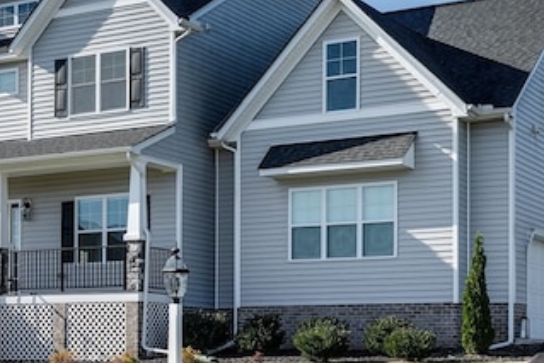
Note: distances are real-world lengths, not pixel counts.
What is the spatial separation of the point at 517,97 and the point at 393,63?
2410 mm

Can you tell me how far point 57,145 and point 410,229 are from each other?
7374 mm

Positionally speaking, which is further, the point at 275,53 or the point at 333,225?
the point at 275,53

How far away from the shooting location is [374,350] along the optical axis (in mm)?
22601

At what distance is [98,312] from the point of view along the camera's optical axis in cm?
2429

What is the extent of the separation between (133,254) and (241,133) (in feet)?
11.6

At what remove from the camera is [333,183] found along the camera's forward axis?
80.5ft

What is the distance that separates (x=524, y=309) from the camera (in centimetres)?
2381

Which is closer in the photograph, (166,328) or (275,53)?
(166,328)

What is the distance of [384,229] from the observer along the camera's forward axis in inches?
946

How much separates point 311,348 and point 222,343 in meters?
3.39

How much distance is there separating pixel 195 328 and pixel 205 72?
5721 millimetres

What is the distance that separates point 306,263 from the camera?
2461cm

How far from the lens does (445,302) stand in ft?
76.1

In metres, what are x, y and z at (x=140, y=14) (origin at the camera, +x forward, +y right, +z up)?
(26.18, -2.72, 3.47)

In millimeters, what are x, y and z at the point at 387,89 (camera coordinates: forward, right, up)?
(24247, 2190, 1746)

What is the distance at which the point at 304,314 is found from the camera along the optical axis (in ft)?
80.1

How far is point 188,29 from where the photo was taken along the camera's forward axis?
84.2ft

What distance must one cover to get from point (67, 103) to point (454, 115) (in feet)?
27.9

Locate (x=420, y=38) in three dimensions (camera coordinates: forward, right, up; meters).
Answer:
(26.23, 3.03, 2.93)

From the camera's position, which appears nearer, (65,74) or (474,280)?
(474,280)
